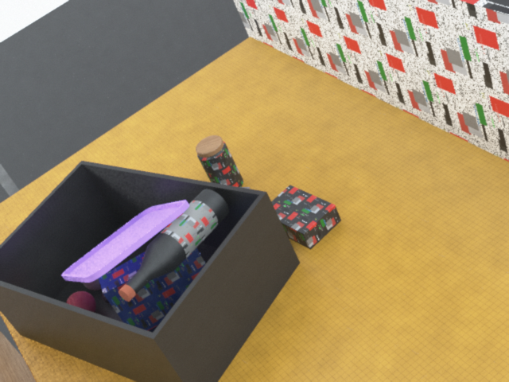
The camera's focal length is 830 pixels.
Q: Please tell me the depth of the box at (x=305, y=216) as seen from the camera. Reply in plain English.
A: About 1.89 m from the camera.
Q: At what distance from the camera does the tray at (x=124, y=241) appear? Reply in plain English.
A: I'd say 1.85 m.
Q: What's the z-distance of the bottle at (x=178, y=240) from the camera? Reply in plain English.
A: The bottle at (x=178, y=240) sits about 1.70 m away.
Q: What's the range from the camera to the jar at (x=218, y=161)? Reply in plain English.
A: Around 2.06 m.
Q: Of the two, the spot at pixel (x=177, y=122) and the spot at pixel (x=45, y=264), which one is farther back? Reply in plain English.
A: The spot at pixel (x=177, y=122) sits farther back.
